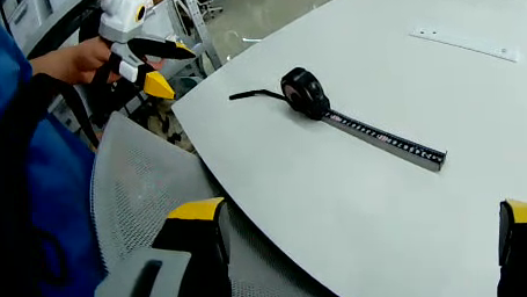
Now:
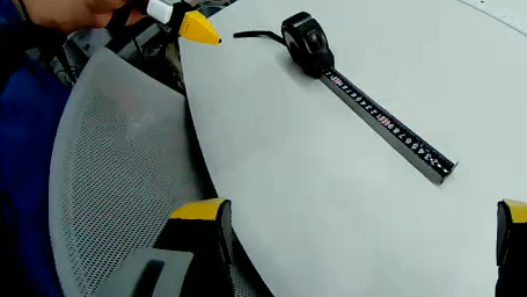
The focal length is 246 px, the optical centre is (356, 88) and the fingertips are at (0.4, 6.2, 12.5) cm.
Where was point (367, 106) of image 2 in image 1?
[367, 130]
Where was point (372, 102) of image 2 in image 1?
[370, 127]
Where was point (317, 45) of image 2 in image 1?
[316, 92]
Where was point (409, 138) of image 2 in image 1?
[405, 145]
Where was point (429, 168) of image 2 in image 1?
[427, 162]
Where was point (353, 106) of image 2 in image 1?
[355, 133]
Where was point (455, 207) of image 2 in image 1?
[454, 184]
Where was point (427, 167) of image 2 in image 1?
[425, 162]
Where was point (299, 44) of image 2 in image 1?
[301, 93]
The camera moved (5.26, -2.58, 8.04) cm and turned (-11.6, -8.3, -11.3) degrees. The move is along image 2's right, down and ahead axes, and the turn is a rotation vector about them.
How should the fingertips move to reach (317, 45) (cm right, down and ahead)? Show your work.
Same point in image 1: (316, 92)
Lens distortion: small
Corrected for the turn = (316, 92) rotated by (11.6, 8.3, 11.3) degrees = (356, 38)
Disparity in x = 356 - 317 = 39 px
Pixels from centre = 356 - 356 = 0 px
Depth = (focal length × move right - pixels from centre × move ahead) / disparity = (246 × 5.26 - 0 × 8.04) / 39 = (1293.96 - 0) / 39 = 1293.96 / 39 = 33.2 cm
Right of the camera = (x - centre x) × depth / focal length = (317 - 356) × 33.2 / 246 = -5.3 cm
Down from the camera = (y - centre y) × depth / focal length = (45 - 88) × 33.2 / 246 = -5.8 cm
Offset = (right, down, depth) - fingertips = (-5.3, -5.8, 33.2) - (0.4, 6.2, 12.5) = (-5.7, -12.0, 20.7) cm
Would the fingertips close on that exact spot? no
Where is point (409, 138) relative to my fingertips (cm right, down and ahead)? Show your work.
Same point in image 1: (405, 145)
Lens distortion: small
Corrected for the turn = (405, 145) rotated by (11.6, 8.3, 11.3) degrees = (434, 108)
Disparity in y = 108 - 138 = -30 px
Pixels from centre = 108 - 88 = 20 px
Depth = (focal length × move down - pixels from centre × move ahead) / disparity = (246 × (-2.58) - 20 × 8.04) / (-30) = (-634.68 - 160.8) / (-30) = -795.48 / (-30) = 26.5 cm
Right of the camera ≈ 5.8 cm
Down from the camera ≈ 5.6 cm
Offset = (right, down, depth) - fingertips = (5.8, 5.6, 26.5) - (0.4, 6.2, 12.5) = (5.4, -0.6, 14.0) cm
Would the fingertips close on that exact spot? no
